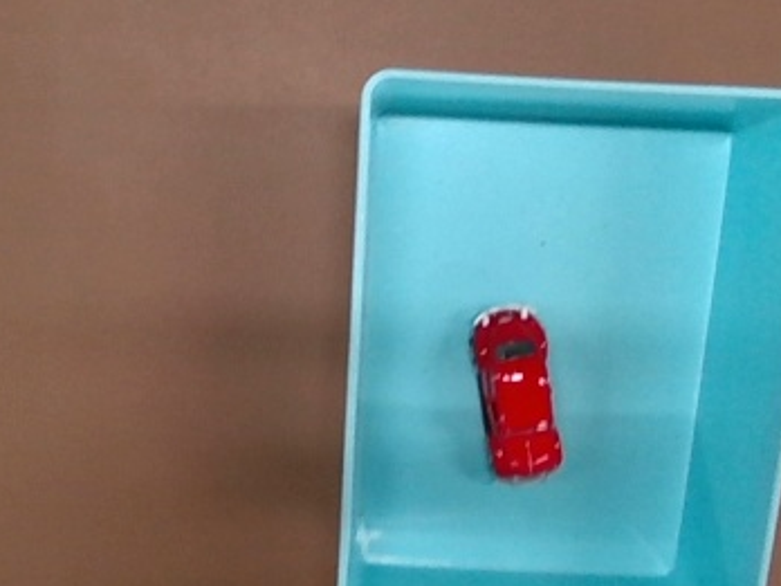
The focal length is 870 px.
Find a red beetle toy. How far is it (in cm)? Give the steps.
Position in the image: (515, 391)
Edge pixels: (504, 307), (529, 478)
Apparent size = sqrt((529 - 504)**2 + (478 - 307)**2) = 173 px
Real size ~ 10.6 cm
Distance from the camera = focal length * real size / apparent size = 870 * 10.6 / 173 = 53.3 cm
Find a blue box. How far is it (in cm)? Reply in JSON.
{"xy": [761, 380], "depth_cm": 49.0}
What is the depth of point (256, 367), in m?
0.560
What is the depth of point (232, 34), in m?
0.519
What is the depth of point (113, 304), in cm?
55.2
